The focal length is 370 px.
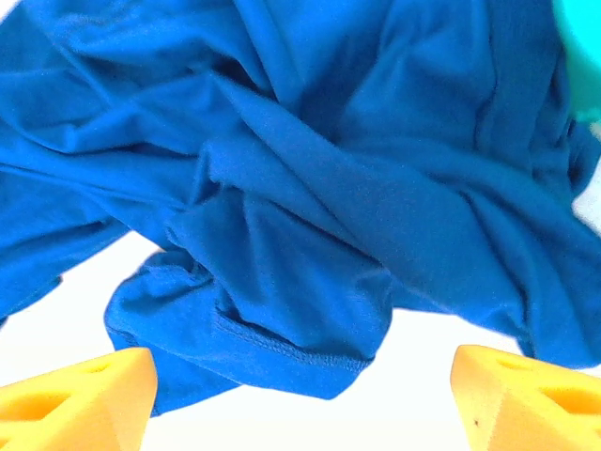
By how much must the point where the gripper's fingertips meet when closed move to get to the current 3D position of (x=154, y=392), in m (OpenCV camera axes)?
(-0.039, 0.008, 0.003)

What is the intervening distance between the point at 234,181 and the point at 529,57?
13.0 centimetres

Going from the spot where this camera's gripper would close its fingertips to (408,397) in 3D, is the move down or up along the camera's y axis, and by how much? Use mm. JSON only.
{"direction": "down", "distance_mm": 56}

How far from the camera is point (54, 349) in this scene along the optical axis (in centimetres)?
23.1

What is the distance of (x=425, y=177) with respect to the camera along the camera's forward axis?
0.133 meters

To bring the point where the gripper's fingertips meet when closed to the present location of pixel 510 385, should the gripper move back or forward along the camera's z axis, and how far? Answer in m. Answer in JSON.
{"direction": "back", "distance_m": 0.024}

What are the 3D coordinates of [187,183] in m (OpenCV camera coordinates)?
(-0.057, -0.023, 0.193)

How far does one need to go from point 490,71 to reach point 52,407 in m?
0.174

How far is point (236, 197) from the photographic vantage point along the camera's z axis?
0.158m

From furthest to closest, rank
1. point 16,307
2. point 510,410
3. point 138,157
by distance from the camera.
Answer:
point 16,307
point 138,157
point 510,410

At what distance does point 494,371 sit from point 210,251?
0.106 metres

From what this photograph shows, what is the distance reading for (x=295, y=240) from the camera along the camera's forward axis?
0.145 metres

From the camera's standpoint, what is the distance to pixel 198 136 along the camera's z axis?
0.628ft

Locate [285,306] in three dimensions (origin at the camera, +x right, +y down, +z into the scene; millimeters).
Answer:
(-4, 31, 143)

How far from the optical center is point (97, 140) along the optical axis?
0.609 ft

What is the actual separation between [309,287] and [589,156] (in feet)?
0.482

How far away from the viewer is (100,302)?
0.227 metres

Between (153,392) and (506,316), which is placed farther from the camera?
(506,316)

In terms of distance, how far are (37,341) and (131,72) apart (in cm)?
17.8

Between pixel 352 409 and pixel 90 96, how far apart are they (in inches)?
8.72

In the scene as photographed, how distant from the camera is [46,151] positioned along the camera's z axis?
188mm

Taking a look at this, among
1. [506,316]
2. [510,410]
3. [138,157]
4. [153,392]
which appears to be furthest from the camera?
[138,157]

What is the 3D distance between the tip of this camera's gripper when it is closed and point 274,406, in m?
0.133

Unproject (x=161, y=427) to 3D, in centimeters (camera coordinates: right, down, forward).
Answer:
(-8.0, 11.9, 21.7)

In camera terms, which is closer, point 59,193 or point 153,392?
point 153,392

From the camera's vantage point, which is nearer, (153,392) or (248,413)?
(153,392)

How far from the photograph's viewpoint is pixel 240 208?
0.157 m
